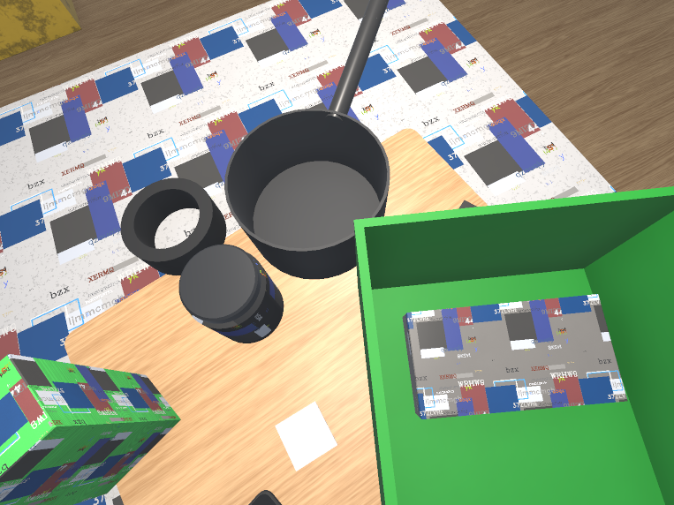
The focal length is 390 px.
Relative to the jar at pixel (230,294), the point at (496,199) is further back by 14.0 cm.
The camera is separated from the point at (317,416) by 40.0 cm.
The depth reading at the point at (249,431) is 40.1 cm.
